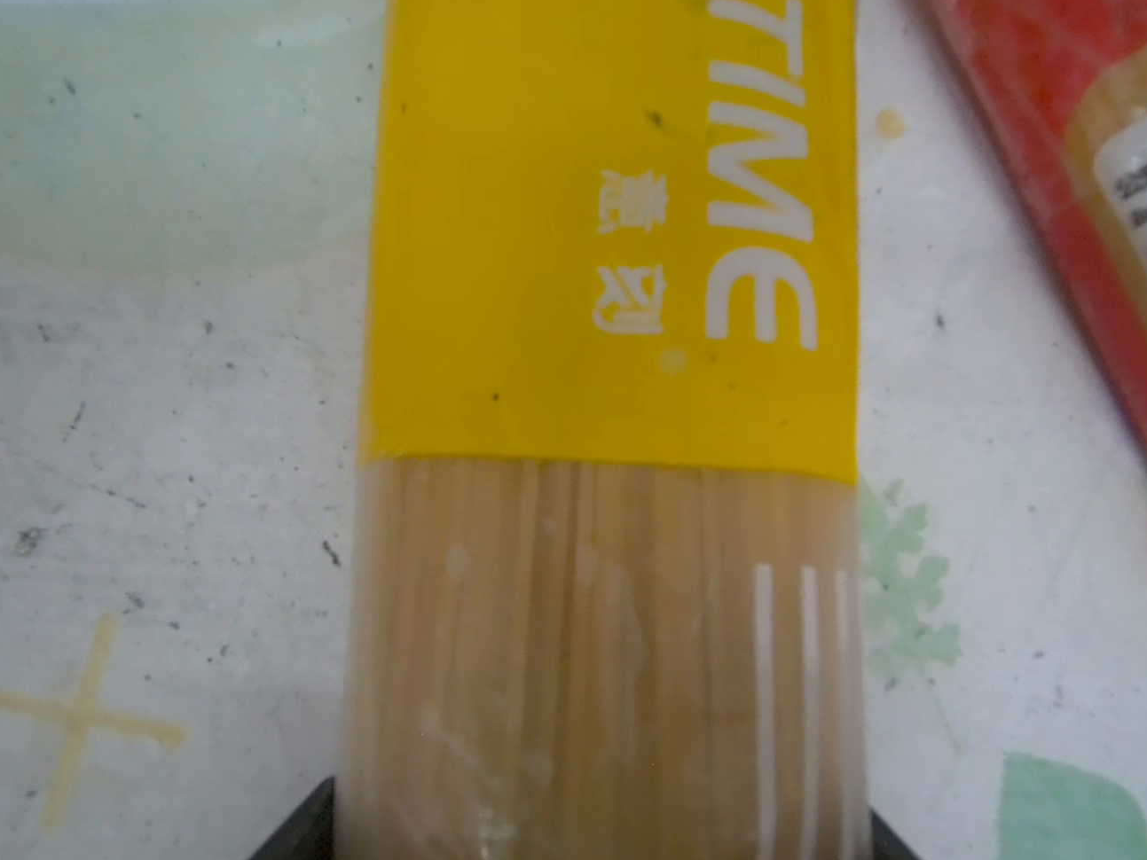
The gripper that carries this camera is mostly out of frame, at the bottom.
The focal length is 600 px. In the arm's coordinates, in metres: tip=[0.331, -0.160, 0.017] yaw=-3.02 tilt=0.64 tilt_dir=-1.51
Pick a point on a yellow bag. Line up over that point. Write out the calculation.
Yellow bag: at (610, 237)
Going straight down, the gripper lands at: (580, 819)
Error right in the picture ≈ 0.003 m
Error up in the picture ≈ 0.077 m
Picture right, in the arm's axes = (cos(yaw), sin(yaw)) = (cos(-3.02), sin(-3.02)) = (-0.993, -0.121)
Picture up, in the arm's axes = (-sin(yaw), cos(yaw)) = (0.121, -0.993)
Move = error right × picture right + error up × picture up = 0.003 × (-0.993, -0.121) + 0.077 × (0.121, -0.993) = (0.006, -0.077) m
Goal = tip + move = (0.331, -0.160) + (0.006, -0.077) = (0.337, -0.237) m
Distance to move = √(0.006² + (-0.077)²) = 0.077 m
Already lined up (within 0.02 m)? 0.077 ≥ 0.02, so no
